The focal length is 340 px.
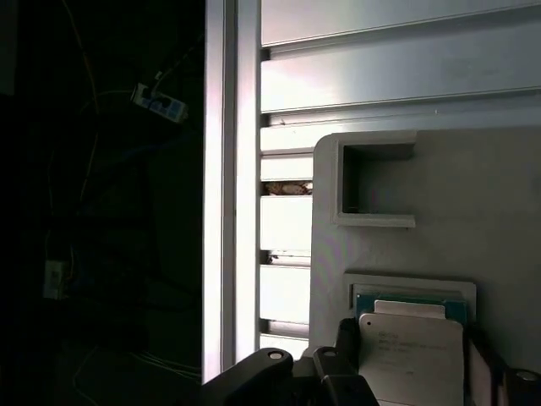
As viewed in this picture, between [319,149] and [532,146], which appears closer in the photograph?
[532,146]

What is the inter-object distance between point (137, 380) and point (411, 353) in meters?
1.277

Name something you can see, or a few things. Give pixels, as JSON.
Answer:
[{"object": "grey plate", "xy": [381, 211]}]

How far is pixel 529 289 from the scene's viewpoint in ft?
0.430

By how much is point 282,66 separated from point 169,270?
41.29 inches

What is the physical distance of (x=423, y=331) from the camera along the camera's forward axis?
0.510 feet

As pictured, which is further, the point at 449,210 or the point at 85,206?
the point at 85,206

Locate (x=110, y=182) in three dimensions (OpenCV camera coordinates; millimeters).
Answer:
(-598, -103, 1258)

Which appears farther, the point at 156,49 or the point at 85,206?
the point at 85,206

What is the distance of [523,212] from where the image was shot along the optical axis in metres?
0.133

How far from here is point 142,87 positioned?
119.7 centimetres

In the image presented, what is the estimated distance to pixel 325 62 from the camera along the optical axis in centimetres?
17.5

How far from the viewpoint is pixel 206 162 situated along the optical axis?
0.197m

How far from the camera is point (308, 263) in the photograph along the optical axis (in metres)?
0.175

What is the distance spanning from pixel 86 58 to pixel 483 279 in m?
1.581

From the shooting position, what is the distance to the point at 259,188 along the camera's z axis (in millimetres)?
188

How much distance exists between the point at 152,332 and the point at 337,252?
115.6 centimetres

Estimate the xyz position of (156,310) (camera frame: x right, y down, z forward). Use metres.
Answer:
(-0.386, 0.349, 1.150)
